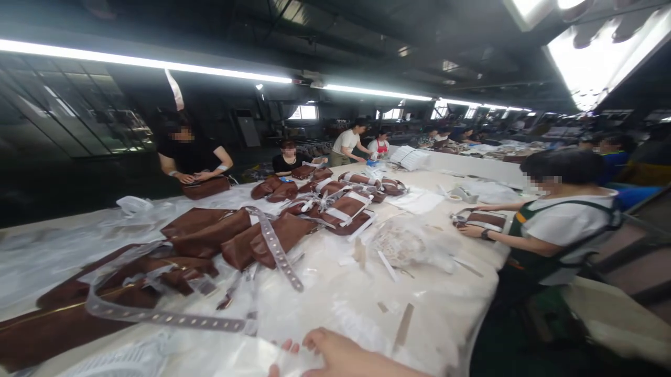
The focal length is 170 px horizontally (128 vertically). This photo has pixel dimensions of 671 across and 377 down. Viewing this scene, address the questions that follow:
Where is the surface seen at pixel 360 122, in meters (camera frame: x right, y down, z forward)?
(0.247, -1.228, 2.260)

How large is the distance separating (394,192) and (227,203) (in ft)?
4.460

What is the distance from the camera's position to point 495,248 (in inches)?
35.00

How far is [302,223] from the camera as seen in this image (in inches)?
34.10

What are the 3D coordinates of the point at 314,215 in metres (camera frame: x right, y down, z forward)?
(-0.166, 0.203, 0.979)

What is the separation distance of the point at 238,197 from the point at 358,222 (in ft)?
3.643

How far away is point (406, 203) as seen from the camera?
1.336m

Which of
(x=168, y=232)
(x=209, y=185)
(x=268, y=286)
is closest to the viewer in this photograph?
(x=268, y=286)

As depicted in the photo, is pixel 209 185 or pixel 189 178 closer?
pixel 189 178

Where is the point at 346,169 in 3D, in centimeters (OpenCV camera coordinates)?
(5.9, -38.3, 232.1)

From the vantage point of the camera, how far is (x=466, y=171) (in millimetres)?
1871

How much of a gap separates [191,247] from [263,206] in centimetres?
59.9

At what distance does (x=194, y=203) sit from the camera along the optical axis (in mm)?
1221

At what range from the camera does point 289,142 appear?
1921 mm

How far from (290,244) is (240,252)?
9.13 inches

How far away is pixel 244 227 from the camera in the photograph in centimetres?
90.1

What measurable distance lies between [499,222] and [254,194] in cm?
174.6

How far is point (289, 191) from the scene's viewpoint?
1.353 metres

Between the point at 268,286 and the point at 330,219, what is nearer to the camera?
the point at 268,286

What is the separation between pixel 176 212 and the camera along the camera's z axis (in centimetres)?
120.2

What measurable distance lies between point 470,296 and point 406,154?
1778 millimetres

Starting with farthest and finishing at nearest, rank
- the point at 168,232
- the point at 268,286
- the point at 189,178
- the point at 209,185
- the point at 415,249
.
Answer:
the point at 209,185 > the point at 189,178 > the point at 168,232 > the point at 415,249 > the point at 268,286
